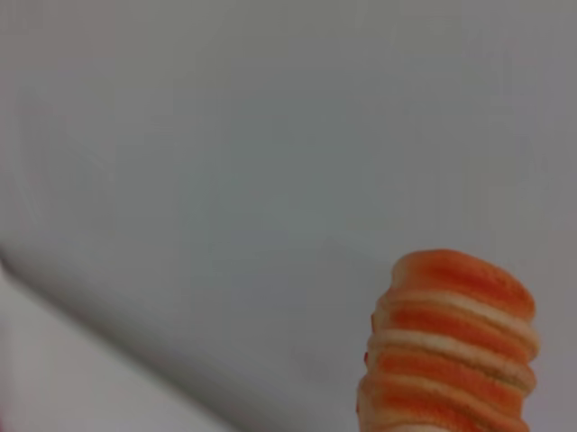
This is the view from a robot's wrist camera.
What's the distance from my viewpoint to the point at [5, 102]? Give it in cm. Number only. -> 38.8
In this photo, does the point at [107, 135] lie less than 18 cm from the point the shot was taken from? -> No
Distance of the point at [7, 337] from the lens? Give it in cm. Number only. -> 41.9
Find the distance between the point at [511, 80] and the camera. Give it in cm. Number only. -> 24.4
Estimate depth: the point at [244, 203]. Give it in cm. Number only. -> 33.8
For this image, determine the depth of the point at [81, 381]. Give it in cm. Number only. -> 40.3
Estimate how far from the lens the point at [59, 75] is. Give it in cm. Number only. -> 35.6
